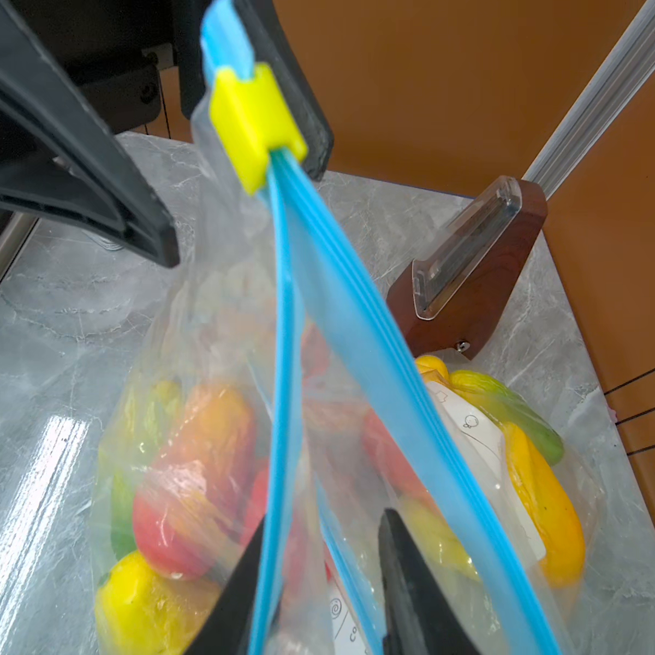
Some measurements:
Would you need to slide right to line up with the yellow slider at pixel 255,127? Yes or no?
No.
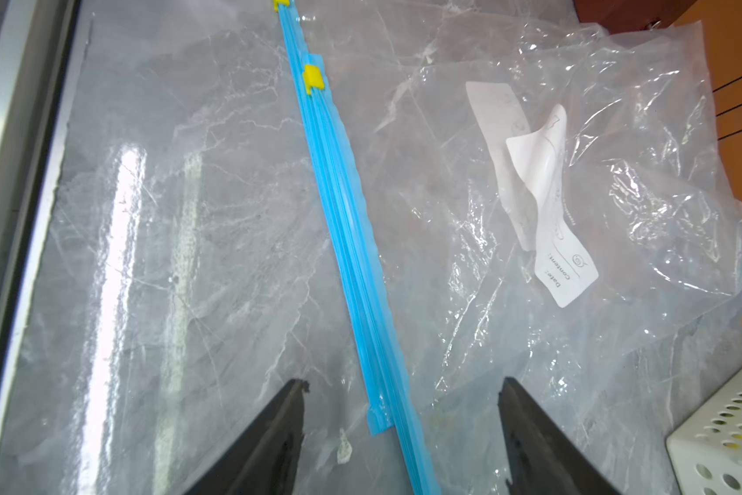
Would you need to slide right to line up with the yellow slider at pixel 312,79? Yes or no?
No.
